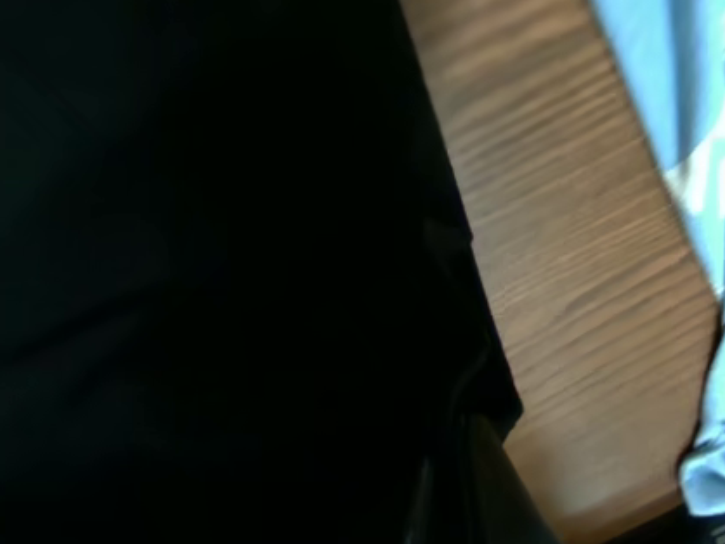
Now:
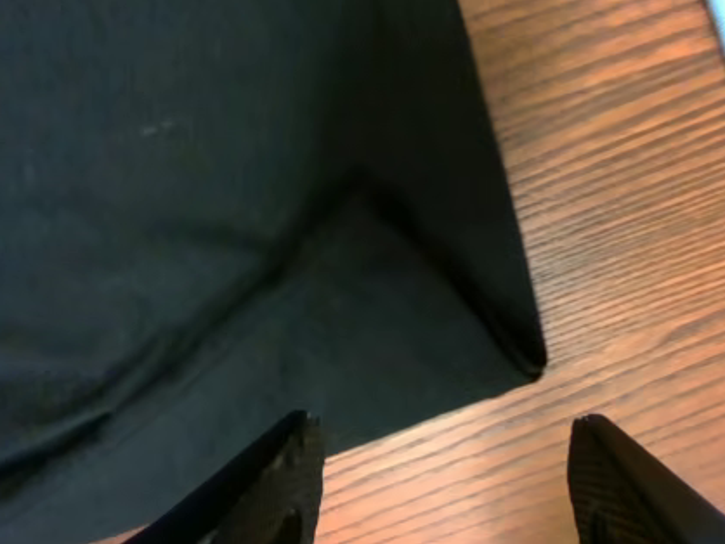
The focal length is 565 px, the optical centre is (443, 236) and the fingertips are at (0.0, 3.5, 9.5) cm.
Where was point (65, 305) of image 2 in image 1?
out of view
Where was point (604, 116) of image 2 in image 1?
[480, 104]
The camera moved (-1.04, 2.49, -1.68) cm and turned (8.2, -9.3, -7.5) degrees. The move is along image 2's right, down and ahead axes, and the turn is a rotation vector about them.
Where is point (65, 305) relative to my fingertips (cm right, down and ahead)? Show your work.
In image 1: out of view, so can't triangulate
Depth by eye ≈ 18.1 cm
Right of the camera ≈ -12.3 cm
Down from the camera ≈ 2.2 cm
Offset = (right, down, depth) − fingertips = (-12.3, 2.2, 18.1) − (0.0, 3.5, 9.5) = (-12.3, -1.3, 8.6) cm
If I closed now, would that point be between the fingertips? no
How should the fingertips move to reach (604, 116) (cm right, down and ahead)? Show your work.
In image 1: (480, 104)
Lens distortion: small
Corrected for the turn = (480, 104) rotated by (-8.2, 9.3, 7.5) degrees = (584, 197)
Parallax in y = 197 − 116 = 81 px
Pixels from centre = 197 − 236 = -39 px
Depth = (focal length × move down − pixels from centre × move ahead) ÷ parallax = (565 × 2.49 − (-39) × (-1.68)) ÷ 81 = (1406.85 − 65.52) ÷ 81 = 1341.33 ÷ 81 = 16.6 cm
Right of the camera = (x − centre x) × depth ÷ focal length = (604 − 443) × 16.6 ÷ 565 = 4.7 cm
Down from the camera = (y − centre y) × depth ÷ focal length = (116 − 236) × 16.6 ÷ 565 = -3.5 cm
Offset = (right, down, depth) − fingertips = (4.7, -3.5, 16.6) − (0.0, 3.5, 9.5) = (4.7, -7.0, 7.1) cm
If I closed now, would that point be between the fingertips? no
